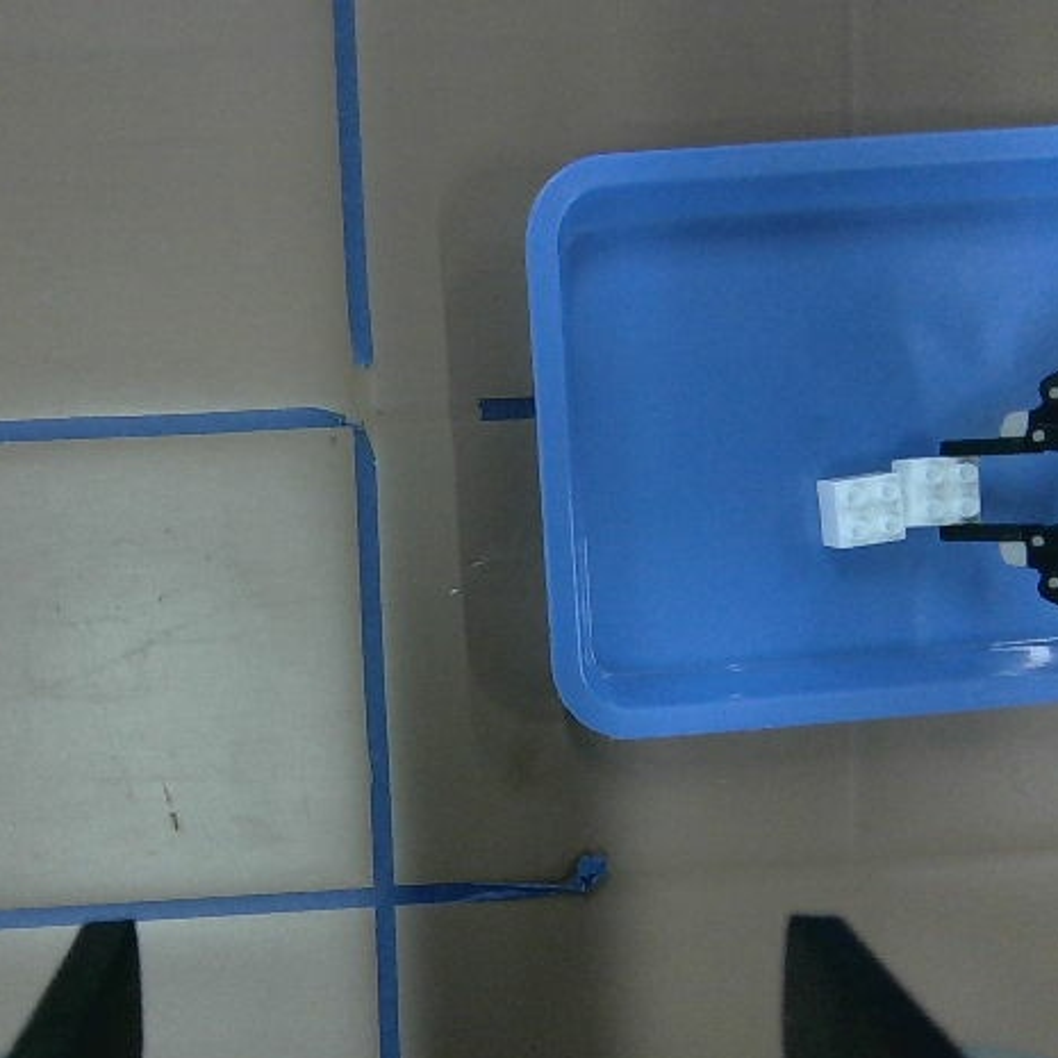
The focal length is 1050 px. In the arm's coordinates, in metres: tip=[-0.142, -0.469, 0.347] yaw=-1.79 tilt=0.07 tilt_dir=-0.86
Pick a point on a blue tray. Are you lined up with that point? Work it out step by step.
Blue tray: pixel (767, 319)
Spot straight below the gripper: (386, 627)
Offset right in the image ≈ 0.186 m
Offset up in the image ≈ 0.146 m
Image right, in the arm's axes = (cos(yaw), sin(yaw)) = (cos(-1.79), sin(-1.79)) = (-0.217, -0.976)
Image up, in the arm's axes = (-sin(yaw), cos(yaw)) = (0.976, -0.217)
Move = offset right × image right + offset up × image up = 0.186 × (-0.217, -0.976) + 0.146 × (0.976, -0.217) = (0.102, -0.213) m
Target = tip + move = (-0.142, -0.469) + (0.102, -0.213) = (-0.040, -0.682) m
Length of the move = √(0.102² + (-0.213)²) = 0.236 m
Lined up (within 0.02 m)? 0.236 ≥ 0.02, so no
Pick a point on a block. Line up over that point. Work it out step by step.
Block: pixel (863, 510)
Spot straight below the gripper: (386, 627)
Offset right in the image ≈ 0.225 m
Offset up in the image ≈ 0.054 m
Image right, in the arm's axes = (cos(yaw), sin(yaw)) = (cos(-1.79), sin(-1.79)) = (-0.217, -0.976)
Image up, in the arm's axes = (-sin(yaw), cos(yaw)) = (0.976, -0.217)
Move = offset right × image right + offset up × image up = 0.225 × (-0.217, -0.976) + 0.054 × (0.976, -0.217) = (0.004, -0.231) m
Target = tip + move = (-0.142, -0.469) + (0.004, -0.231) = (-0.138, -0.700) m
Length of the move = √(0.004² + (-0.231)²) = 0.231 m
Lined up before moving (within 0.02 m)? 0.231 ≥ 0.02, so no
